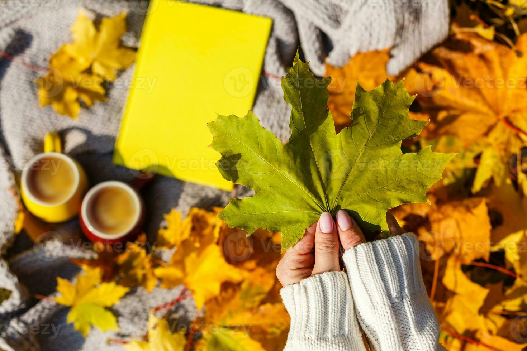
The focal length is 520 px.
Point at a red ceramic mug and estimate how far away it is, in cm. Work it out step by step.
Location: (112, 213)
Endpoints: (81, 227), (141, 198)
Size in pixels = √((141 − 81)² + (227 − 198)²) = 67 px
True size ≈ 8.6 cm
Depth = focal length × true size ÷ size in pixels = 520 × 8.6 ÷ 67 = 66.7 cm
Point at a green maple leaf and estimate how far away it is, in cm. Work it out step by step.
Location: (324, 159)
Endpoints: (221, 172), (453, 155)
Size in pixels = √((453 − 221)² + (172 − 155)²) = 233 px
True size ≈ 21.6 cm
Depth = focal length × true size ÷ size in pixels = 520 × 21.6 ÷ 233 = 48.2 cm
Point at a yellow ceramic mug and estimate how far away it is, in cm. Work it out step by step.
Location: (63, 190)
Endpoints: (50, 133), (55, 222)
Size in pixels = √((55 − 50)² + (222 − 133)²) = 89 px
True size ≈ 11.4 cm
Depth = focal length × true size ÷ size in pixels = 520 × 11.4 ÷ 89 = 66.6 cm
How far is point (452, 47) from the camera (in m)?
0.697
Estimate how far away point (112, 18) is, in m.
0.711
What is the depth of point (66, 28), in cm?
71.1
